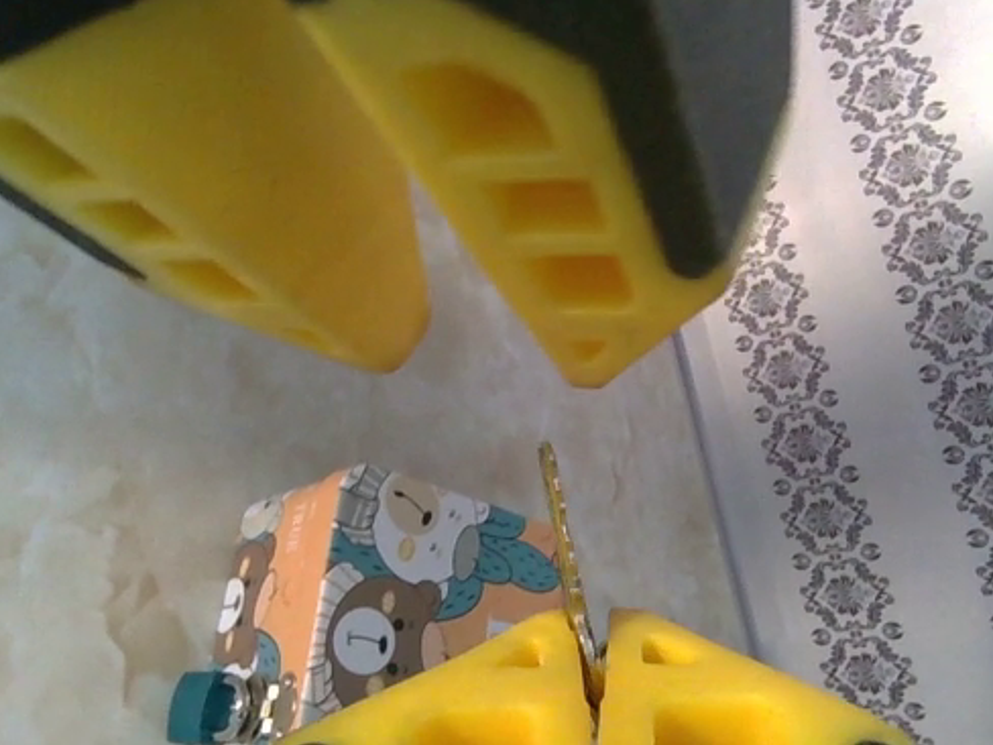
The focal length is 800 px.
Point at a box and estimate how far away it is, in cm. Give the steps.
Pixel: (371, 570)
Edge pixels: (214, 645), (504, 511)
Span in pixels = sqrt((504 - 214)**2 + (645 - 511)**2) = 319 px
True span ~ 12.4 cm
Distance from the camera = focal length * true span / span in pixels = 800 * 12.4 / 319 = 31.1 cm
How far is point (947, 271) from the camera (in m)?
0.569
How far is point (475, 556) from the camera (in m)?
0.333
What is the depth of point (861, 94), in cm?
59.9
